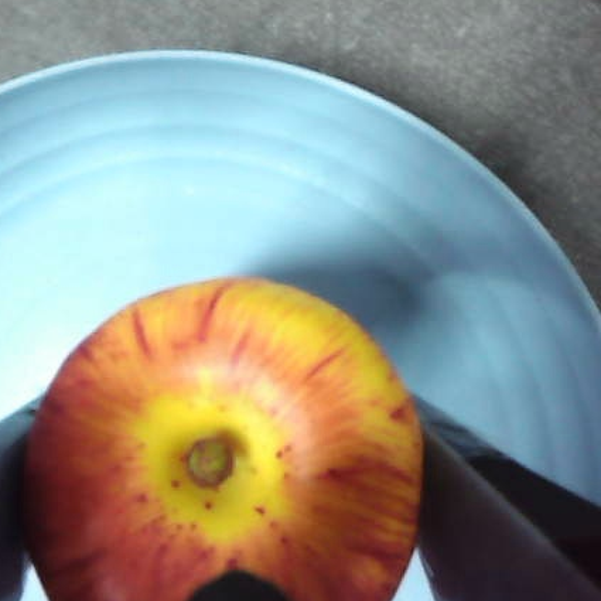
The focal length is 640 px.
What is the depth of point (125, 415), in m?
0.092
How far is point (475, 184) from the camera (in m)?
0.135
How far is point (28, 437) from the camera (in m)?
0.104
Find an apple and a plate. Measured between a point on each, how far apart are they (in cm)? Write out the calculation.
Apple: at (231, 429), depth: about 9.1 cm
Plate: at (95, 184), depth: about 15.6 cm
Offset in the image plane: about 5.6 cm
Depth offset = 15.6 - 9.1 = 6.5 cm
Straight-line distance = sqrt(offset in the image plane^2 + depth offset^2) = sqrt(5.6^2 + 6.5^2) = 8.6 cm
